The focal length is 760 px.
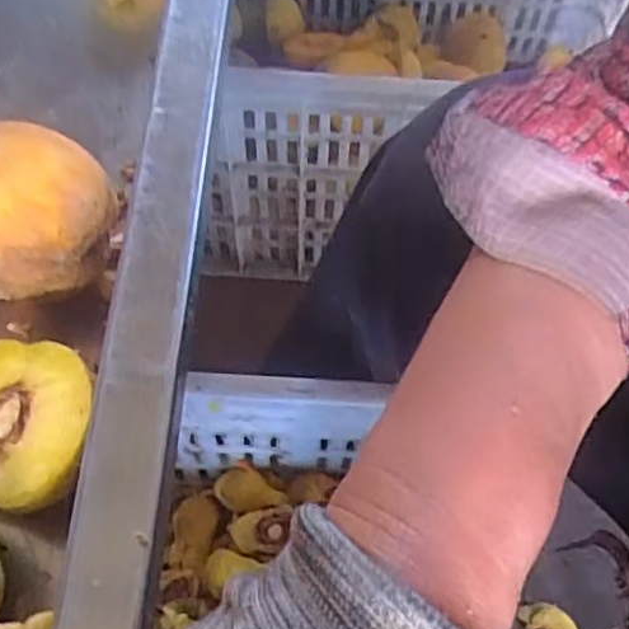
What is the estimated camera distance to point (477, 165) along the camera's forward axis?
239 millimetres

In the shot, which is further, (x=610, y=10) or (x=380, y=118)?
(x=610, y=10)

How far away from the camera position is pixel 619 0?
33.10 inches

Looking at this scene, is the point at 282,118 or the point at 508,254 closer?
the point at 508,254

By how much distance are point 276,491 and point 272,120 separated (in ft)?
0.975

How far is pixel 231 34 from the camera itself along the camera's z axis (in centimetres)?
86.9

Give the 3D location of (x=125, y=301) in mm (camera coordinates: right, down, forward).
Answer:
(-67, -4, 273)

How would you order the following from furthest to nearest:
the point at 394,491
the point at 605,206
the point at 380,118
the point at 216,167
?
the point at 216,167, the point at 380,118, the point at 605,206, the point at 394,491

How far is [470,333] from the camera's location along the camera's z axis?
0.713ft

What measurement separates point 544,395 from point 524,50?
0.865 metres

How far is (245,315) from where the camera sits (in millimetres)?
766

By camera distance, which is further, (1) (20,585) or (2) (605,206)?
(1) (20,585)

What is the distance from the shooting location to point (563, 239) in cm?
21.7

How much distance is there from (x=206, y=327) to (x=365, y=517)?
1.867ft

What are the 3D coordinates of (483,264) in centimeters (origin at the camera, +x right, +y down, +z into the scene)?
(5.0, -1.4, 22.9)

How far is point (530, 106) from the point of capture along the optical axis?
0.229 meters

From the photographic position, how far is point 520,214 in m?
0.227

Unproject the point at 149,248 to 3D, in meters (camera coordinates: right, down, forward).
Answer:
(-0.061, -0.024, 0.284)

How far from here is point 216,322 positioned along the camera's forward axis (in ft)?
2.474

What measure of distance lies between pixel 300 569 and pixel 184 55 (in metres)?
0.232

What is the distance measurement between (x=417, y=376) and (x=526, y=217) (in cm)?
5.6

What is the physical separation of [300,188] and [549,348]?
0.513 m

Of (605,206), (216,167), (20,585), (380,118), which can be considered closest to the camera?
(605,206)
